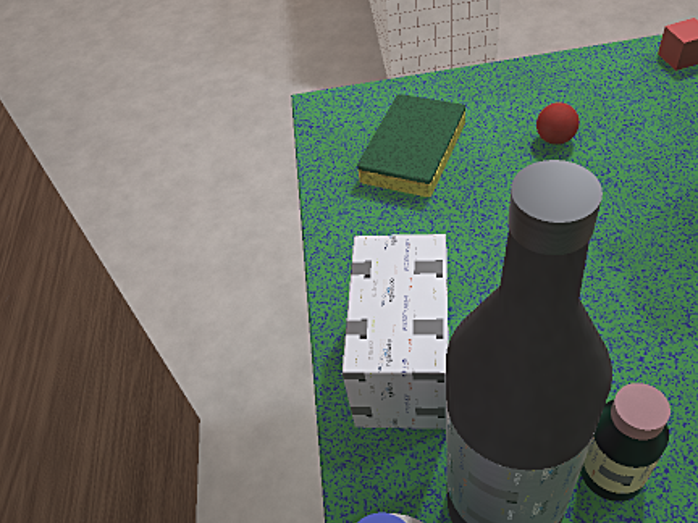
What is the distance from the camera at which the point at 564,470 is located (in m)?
0.338

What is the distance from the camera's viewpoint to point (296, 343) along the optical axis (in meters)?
1.458

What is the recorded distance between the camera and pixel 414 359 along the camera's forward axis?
453 millimetres

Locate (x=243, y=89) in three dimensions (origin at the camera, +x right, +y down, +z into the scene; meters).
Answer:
(-0.315, -0.512, 2.048)

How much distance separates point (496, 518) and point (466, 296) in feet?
0.735

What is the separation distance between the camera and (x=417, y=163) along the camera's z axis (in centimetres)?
65.2

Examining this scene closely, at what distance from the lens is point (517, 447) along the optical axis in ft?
1.024

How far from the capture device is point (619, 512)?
17.97 inches

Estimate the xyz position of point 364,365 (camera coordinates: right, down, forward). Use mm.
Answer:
(10, 69, 454)

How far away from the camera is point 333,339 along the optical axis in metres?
0.567

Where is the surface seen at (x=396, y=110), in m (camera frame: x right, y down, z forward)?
(0.049, -0.154, 0.705)

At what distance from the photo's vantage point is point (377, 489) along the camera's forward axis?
0.484m

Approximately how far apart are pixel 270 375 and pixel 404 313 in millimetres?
981

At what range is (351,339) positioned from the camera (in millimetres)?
468
